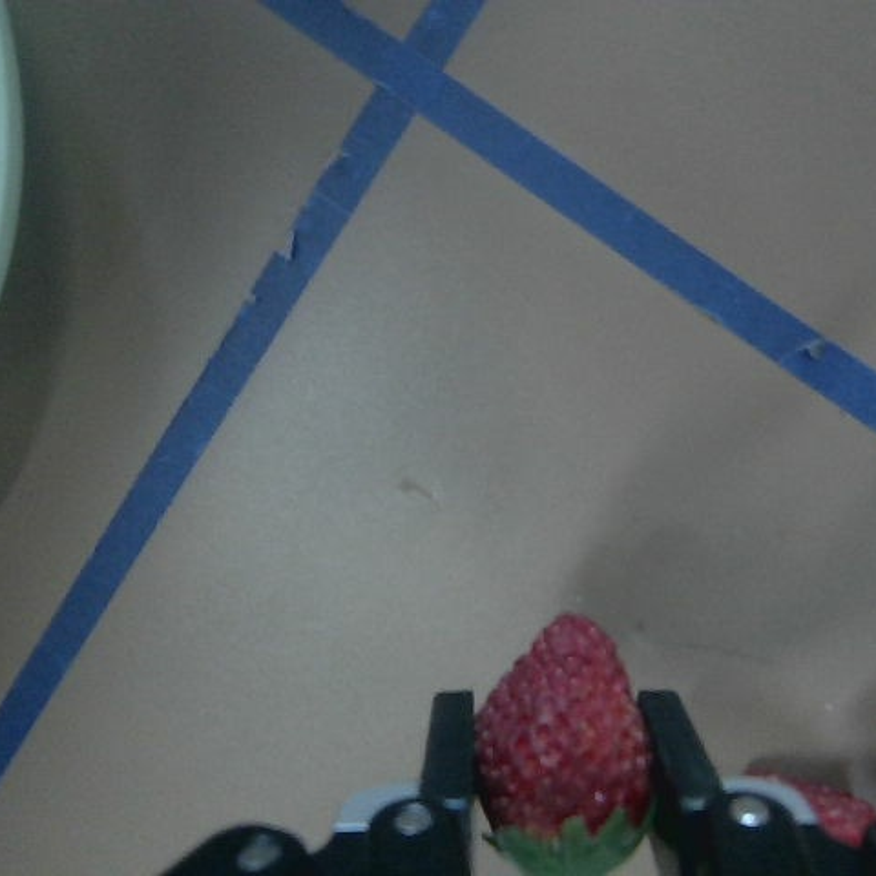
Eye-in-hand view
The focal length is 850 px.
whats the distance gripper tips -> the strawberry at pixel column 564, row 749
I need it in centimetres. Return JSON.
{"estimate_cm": 3.3}
